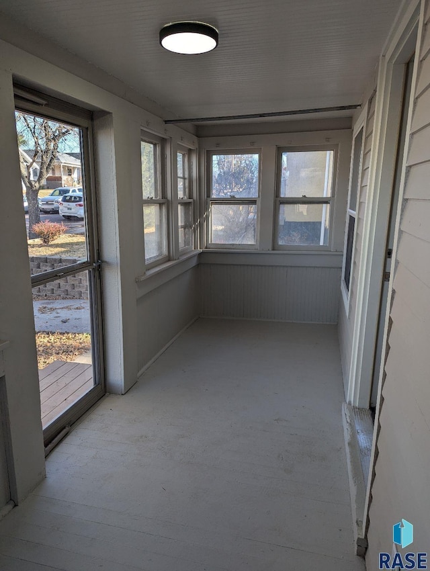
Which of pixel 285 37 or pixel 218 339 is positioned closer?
pixel 285 37

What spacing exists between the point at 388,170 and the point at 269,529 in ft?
6.80

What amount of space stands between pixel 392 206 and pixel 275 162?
2.37 metres

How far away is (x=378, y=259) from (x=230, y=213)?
2616 mm

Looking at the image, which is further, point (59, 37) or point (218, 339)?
point (218, 339)

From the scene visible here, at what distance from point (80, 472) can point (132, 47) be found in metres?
2.44

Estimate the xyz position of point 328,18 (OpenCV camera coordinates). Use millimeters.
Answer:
(540, -1266, 1708)

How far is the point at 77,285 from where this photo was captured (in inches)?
99.4

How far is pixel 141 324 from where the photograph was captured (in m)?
3.24

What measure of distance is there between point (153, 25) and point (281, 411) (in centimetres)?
253

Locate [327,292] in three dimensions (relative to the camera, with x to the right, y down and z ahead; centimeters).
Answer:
(141, 9, 452)

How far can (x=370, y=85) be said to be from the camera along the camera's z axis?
2.64 metres

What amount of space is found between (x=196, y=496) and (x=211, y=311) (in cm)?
313

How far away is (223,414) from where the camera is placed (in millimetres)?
2650

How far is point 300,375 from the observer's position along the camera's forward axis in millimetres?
3248

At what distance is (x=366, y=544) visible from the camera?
156 centimetres

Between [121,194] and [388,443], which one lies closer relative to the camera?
[388,443]

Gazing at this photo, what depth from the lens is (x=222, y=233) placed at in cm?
473

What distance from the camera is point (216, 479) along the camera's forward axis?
2.02 metres

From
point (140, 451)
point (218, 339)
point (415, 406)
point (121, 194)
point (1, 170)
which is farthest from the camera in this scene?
point (218, 339)

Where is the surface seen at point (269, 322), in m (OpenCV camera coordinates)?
(0.70, 0.48, 4.67)

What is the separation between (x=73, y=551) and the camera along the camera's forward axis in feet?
5.27

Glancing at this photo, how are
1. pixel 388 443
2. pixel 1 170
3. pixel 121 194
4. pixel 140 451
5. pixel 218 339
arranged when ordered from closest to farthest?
pixel 388 443 < pixel 1 170 < pixel 140 451 < pixel 121 194 < pixel 218 339
